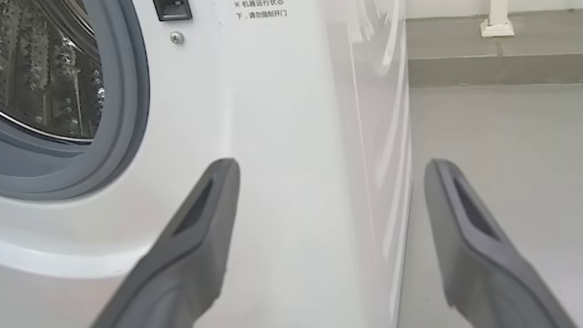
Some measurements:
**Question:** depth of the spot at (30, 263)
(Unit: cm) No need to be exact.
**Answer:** 47

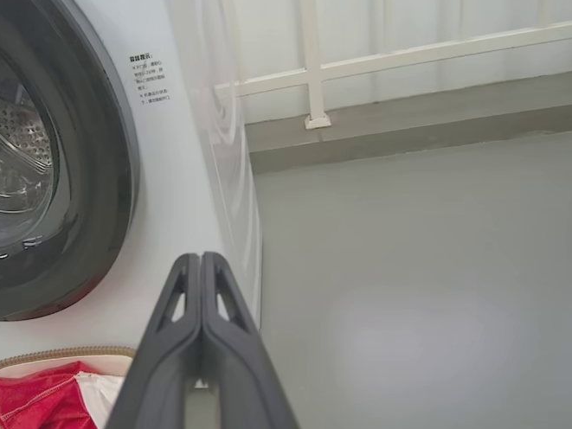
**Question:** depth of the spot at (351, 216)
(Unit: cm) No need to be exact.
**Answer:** 104

